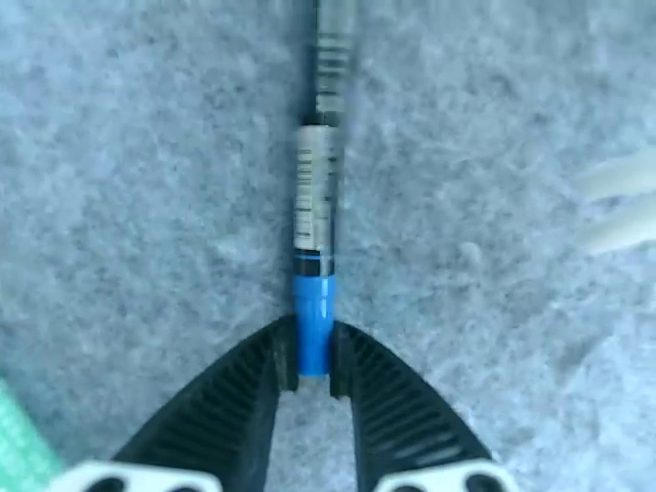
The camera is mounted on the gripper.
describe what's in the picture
Two black ribbed gripper fingers are at the blue end of a slim pen-like object with a barcode label, over a mottled grey surface, with blurry white objects at the right and something green at the lower left.
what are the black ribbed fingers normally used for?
They're used for gripping and picking up objects.
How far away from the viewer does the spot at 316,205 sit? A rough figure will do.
11 cm
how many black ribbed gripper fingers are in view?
Two
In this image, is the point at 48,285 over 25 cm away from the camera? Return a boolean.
False
